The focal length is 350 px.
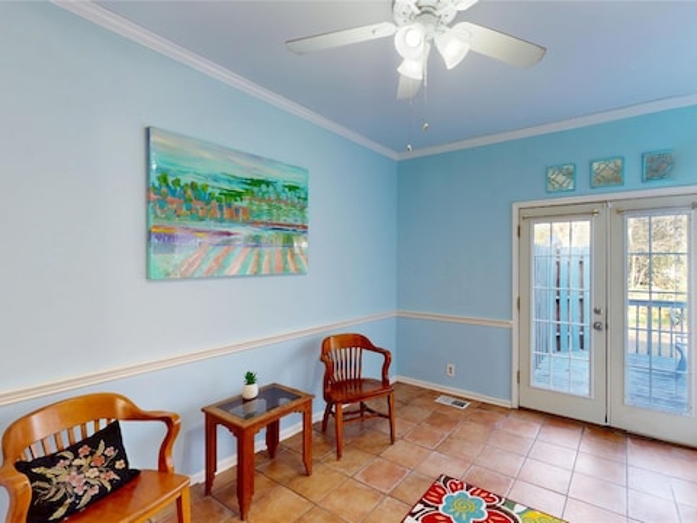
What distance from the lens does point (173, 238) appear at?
2.21 m

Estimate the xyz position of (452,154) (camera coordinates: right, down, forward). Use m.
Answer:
(1.12, -1.13, 3.55)

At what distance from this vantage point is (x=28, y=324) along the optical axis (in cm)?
179

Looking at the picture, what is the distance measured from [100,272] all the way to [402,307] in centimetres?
280

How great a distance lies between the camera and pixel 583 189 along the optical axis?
2.76m

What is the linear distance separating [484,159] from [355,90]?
60.6 inches

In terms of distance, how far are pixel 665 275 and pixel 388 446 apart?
2541mm

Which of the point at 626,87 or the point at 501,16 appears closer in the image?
the point at 501,16

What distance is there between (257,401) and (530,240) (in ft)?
8.66

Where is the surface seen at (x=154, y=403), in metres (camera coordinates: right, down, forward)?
(-1.08, 0.81, 2.15)

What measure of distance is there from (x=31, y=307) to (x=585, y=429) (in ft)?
12.2

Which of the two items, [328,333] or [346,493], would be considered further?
[328,333]

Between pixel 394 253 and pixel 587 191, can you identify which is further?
pixel 394 253

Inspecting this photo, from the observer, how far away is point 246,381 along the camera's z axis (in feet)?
7.89

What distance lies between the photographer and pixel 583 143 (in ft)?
9.06

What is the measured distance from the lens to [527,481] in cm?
208

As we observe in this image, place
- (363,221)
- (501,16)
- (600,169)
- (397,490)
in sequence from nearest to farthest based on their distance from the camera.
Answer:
(501,16), (397,490), (600,169), (363,221)

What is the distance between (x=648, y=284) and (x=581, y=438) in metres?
1.35

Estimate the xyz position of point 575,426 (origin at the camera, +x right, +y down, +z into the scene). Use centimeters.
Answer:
(195, 141, 272)

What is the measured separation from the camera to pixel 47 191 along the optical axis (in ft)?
6.00

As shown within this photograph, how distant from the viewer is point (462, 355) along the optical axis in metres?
3.50

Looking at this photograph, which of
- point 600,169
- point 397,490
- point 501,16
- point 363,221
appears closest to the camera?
point 501,16

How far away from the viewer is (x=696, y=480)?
6.36 feet
